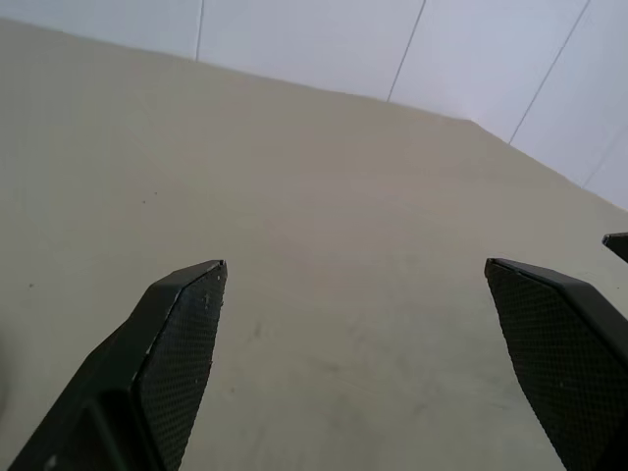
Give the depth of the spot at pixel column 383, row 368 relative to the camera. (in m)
0.209 meters

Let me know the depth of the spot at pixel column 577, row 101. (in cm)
83.6 centimeters

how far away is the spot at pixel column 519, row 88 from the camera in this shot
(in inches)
31.7 inches

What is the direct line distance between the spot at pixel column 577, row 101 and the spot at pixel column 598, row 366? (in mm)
982 millimeters

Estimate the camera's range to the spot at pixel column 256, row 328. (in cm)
20.5 centimeters

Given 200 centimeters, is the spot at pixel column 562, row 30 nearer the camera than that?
yep

